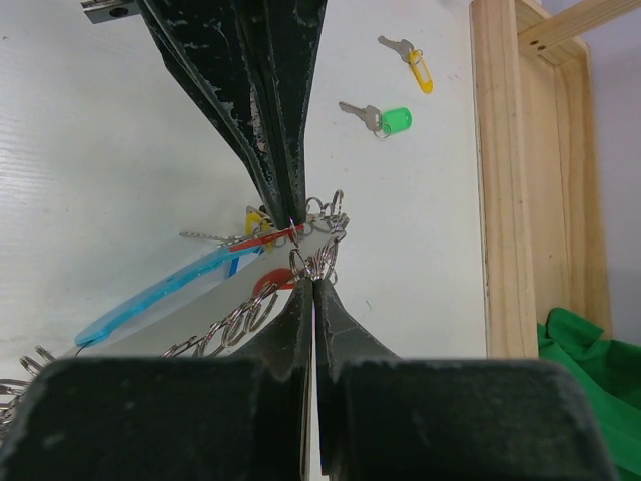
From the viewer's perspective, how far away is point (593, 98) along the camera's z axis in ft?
1.927

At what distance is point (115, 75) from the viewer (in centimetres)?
25.1

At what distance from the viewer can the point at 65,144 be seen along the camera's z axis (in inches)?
9.13

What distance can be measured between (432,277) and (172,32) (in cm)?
36.8

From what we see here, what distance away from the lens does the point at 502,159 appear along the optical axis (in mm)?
454

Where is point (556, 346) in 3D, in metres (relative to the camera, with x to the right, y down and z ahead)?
(0.269, 0.119, 0.442)

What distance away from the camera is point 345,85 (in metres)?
0.366

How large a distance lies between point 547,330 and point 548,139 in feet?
0.933

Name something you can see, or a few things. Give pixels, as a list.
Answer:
- keyring (324, 259)
- red tag (261, 241)

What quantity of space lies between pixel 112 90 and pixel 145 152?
0.141 ft

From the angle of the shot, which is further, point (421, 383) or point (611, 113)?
point (611, 113)

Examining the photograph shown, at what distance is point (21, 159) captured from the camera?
0.219 meters

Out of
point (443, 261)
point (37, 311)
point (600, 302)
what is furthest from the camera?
point (600, 302)

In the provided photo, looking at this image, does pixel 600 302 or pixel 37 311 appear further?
pixel 600 302

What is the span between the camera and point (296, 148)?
123mm

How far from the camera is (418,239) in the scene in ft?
1.329

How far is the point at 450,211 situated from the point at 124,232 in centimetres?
33.4

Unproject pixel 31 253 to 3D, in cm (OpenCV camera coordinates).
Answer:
(-16.3, 0.6, 21.8)
